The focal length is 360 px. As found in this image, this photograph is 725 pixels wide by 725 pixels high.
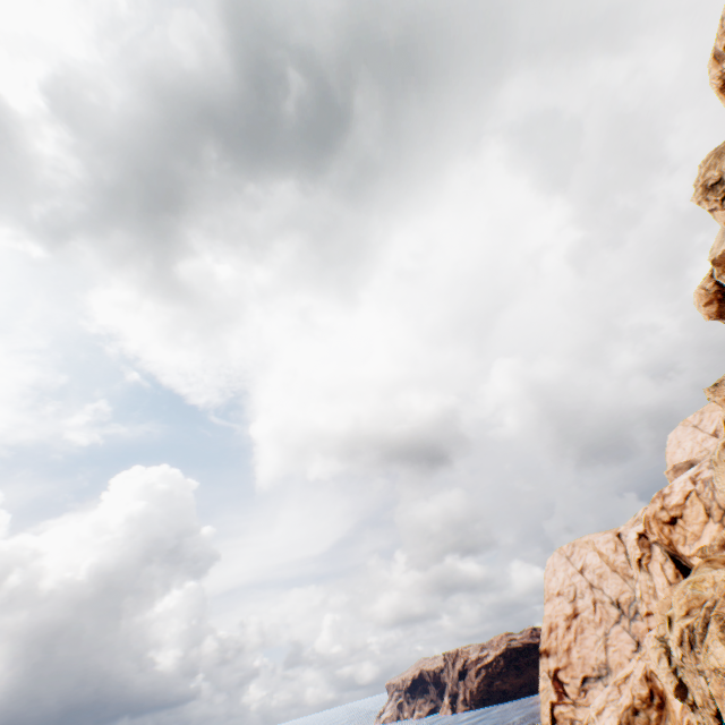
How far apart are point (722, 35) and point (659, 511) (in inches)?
2376

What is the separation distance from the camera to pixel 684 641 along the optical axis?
1351 inches

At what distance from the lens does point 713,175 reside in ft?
64.3

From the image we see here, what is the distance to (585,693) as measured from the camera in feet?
218

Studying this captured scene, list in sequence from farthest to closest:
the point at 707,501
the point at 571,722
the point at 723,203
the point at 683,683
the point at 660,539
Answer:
the point at 571,722
the point at 660,539
the point at 707,501
the point at 683,683
the point at 723,203

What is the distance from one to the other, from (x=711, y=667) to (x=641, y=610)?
31.5 m

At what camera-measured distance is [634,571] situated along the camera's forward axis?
59.1m

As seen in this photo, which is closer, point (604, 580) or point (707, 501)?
point (707, 501)

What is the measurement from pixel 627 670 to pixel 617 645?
17171 millimetres

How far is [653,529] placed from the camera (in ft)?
177

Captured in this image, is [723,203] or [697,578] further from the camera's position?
[697,578]

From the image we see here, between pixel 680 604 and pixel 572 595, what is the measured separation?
49812mm

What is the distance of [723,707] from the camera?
29.4 metres

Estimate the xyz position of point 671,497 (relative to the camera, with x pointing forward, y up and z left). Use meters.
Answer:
(52.34, -19.55, -44.57)

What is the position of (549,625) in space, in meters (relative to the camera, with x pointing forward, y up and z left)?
(77.06, -55.99, -39.86)

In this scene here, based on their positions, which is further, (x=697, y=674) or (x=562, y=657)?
(x=562, y=657)

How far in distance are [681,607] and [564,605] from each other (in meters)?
51.0

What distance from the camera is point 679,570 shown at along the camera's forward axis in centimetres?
5178

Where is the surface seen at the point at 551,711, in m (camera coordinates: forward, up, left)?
(63.59, -61.31, -33.09)

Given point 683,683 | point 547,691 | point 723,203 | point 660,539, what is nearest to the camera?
point 723,203

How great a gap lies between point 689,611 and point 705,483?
20.5 m

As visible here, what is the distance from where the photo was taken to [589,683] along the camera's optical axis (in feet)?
220

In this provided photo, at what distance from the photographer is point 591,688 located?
66250 millimetres
